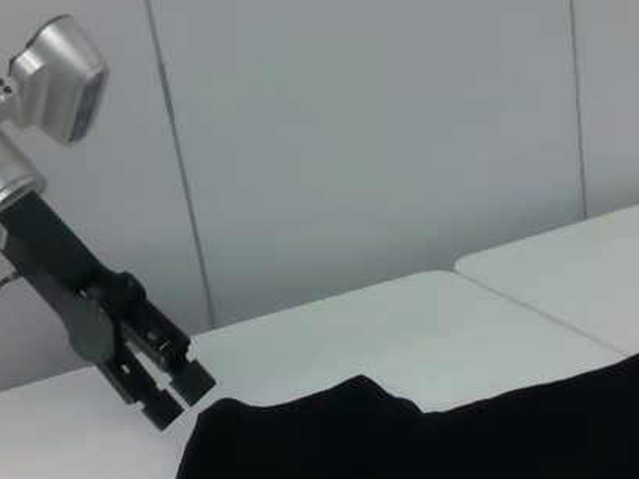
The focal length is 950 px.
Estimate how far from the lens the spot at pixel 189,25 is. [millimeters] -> 802mm.
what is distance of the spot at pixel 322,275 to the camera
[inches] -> 35.4in.
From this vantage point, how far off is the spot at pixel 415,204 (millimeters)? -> 908mm.
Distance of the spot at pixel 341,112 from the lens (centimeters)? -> 86.1cm.
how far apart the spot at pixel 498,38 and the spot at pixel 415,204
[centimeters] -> 17.1cm.
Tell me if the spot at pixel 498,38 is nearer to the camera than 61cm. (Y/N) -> N.
